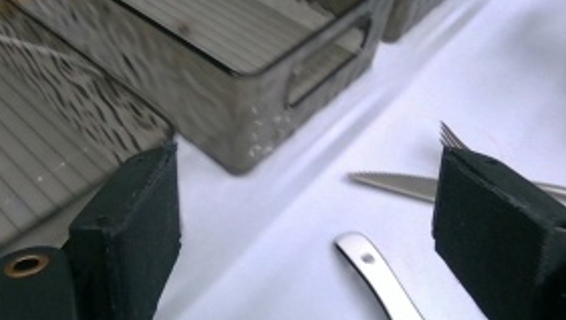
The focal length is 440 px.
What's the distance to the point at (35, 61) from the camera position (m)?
Close to 0.239 meters.
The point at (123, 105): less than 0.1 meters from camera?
No.
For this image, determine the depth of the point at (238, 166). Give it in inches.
It's about 9.8 inches away.
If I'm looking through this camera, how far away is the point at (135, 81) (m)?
That's 0.265 meters.
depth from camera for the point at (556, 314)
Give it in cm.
Its depth is about 7.2 centimeters.
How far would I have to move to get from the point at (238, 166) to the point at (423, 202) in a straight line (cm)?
Roughly 11.0 centimeters in a straight line.
